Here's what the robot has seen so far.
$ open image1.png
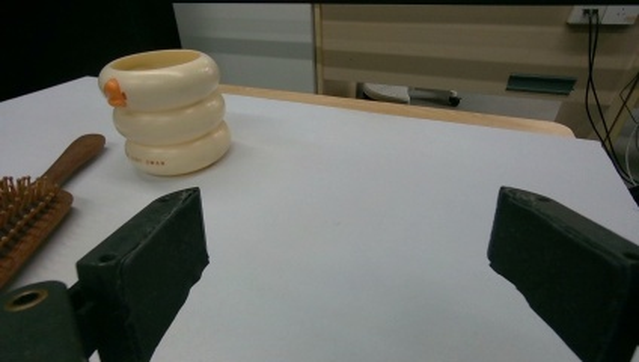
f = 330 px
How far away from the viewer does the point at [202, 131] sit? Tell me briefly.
Its depth is about 303mm.
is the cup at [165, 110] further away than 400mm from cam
No
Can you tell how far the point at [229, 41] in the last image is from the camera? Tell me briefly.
About 1572mm from the camera.
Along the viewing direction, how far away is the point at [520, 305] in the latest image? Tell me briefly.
Around 186mm.
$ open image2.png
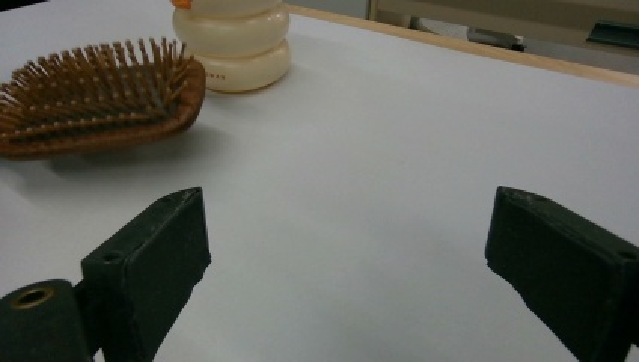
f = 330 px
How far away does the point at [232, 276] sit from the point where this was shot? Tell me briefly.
I'd estimate 168mm.
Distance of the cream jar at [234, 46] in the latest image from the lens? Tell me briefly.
267mm or so.
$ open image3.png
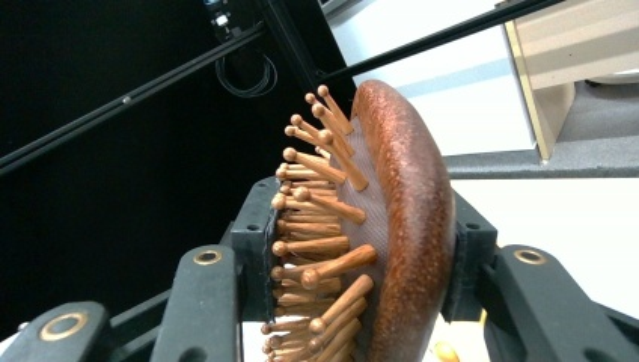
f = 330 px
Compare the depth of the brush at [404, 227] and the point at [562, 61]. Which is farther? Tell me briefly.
That would be the point at [562, 61].
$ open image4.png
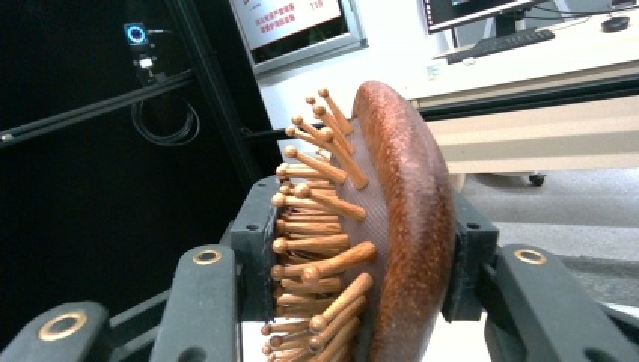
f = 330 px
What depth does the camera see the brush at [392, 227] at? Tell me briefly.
It's roughly 70mm from the lens.
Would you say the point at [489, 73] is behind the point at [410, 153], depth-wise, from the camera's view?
Yes
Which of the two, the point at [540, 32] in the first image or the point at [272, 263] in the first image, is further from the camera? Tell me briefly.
It's the point at [540, 32] in the first image.
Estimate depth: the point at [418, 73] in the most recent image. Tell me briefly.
Close to 1289mm.
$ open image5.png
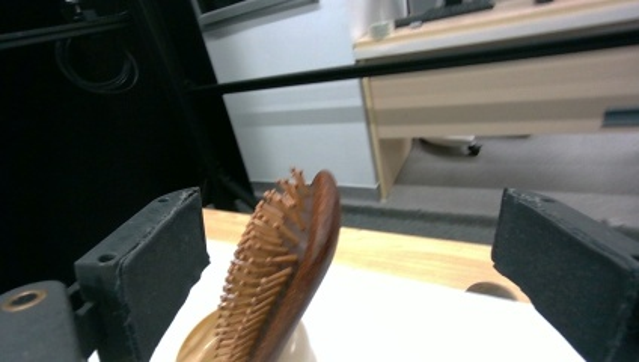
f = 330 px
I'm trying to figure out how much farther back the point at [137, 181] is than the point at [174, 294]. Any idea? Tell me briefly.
1346mm, approximately.
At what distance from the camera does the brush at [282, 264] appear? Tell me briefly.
It's roughly 146mm from the lens.
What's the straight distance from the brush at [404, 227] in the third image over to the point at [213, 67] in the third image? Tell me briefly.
Estimated: 1465mm.
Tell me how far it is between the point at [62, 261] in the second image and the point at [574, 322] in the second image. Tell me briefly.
Approximately 218mm.
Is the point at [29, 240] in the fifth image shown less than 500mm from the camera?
No
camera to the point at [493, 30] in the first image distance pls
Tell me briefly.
It's about 1185mm away.
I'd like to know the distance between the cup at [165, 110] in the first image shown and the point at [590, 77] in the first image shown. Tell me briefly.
My estimate is 1397mm.
